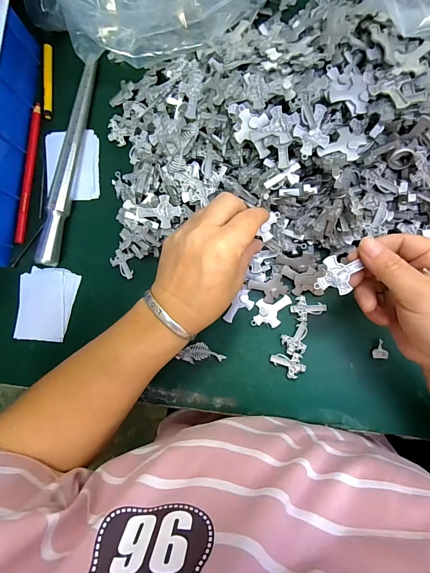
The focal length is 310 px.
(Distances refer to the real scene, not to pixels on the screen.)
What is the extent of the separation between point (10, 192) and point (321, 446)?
39.4 centimetres

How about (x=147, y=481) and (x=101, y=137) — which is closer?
(x=147, y=481)

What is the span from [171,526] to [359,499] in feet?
0.395

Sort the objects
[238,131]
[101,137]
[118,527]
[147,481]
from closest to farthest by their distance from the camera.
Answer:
[118,527] → [147,481] → [238,131] → [101,137]

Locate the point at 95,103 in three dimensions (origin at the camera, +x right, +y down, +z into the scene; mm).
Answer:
(-138, -211, 357)

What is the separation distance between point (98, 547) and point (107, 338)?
0.139 meters

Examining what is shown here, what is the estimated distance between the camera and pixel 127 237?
0.327 metres

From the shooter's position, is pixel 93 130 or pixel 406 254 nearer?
pixel 406 254

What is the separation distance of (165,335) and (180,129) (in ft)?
0.648

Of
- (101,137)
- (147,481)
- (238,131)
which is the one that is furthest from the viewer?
(101,137)

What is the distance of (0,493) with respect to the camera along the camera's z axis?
184 millimetres

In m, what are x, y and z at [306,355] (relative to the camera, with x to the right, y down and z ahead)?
(0.092, 0.070, 0.310)

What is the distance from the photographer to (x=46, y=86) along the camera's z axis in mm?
359

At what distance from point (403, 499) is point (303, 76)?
32.2cm

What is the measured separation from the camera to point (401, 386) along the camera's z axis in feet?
0.996

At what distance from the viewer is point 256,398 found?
1.042 feet

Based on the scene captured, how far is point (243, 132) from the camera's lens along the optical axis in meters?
0.275

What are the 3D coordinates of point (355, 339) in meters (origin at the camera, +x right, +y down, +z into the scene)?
(0.141, 0.054, 0.310)

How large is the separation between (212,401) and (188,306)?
0.436 ft

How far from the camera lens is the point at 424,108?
0.826 feet

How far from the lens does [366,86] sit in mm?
261

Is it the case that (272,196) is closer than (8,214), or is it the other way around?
(272,196)

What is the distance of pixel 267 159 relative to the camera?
283 millimetres
